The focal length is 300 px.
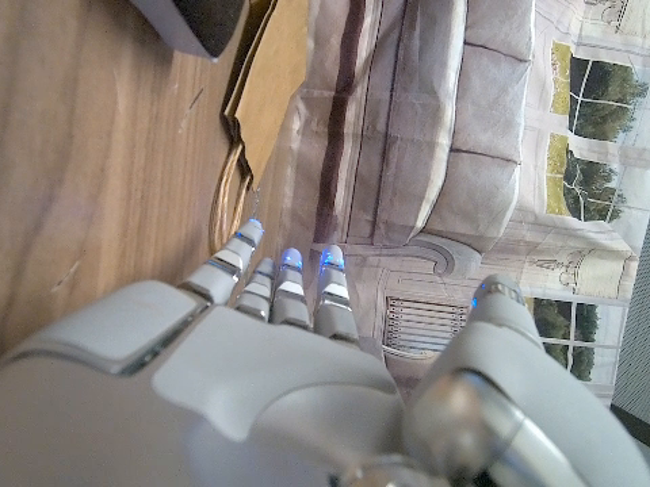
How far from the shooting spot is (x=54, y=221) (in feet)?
0.297

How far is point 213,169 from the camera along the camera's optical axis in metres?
0.214

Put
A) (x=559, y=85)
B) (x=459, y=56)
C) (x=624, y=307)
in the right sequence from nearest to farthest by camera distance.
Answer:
(x=459, y=56) < (x=559, y=85) < (x=624, y=307)

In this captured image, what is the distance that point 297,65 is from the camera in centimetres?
32.1

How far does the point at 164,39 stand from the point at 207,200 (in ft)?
0.323

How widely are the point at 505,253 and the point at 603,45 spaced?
457 mm

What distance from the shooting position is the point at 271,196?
471 millimetres

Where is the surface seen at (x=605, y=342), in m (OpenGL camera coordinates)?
(0.630, -0.207, -0.673)

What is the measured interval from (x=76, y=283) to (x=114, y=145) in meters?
0.047

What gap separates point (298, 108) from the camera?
23.70 inches

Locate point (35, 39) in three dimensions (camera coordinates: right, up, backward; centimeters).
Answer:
(-7.3, 4.7, -7.8)

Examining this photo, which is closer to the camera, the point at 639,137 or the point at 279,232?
the point at 279,232

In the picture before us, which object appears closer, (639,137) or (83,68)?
(83,68)

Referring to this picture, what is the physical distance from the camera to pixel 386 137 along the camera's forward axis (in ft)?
1.886

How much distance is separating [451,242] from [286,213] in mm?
338

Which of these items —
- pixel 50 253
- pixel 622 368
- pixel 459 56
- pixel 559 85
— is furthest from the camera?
pixel 622 368

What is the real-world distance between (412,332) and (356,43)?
0.556 m

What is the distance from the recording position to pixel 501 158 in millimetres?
575

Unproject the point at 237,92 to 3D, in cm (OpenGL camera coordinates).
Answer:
(-6.2, 9.8, -21.8)

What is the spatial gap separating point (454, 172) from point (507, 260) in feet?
0.773

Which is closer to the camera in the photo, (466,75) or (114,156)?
(114,156)

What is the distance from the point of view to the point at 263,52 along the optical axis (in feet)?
0.771

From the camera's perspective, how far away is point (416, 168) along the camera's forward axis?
0.567 m
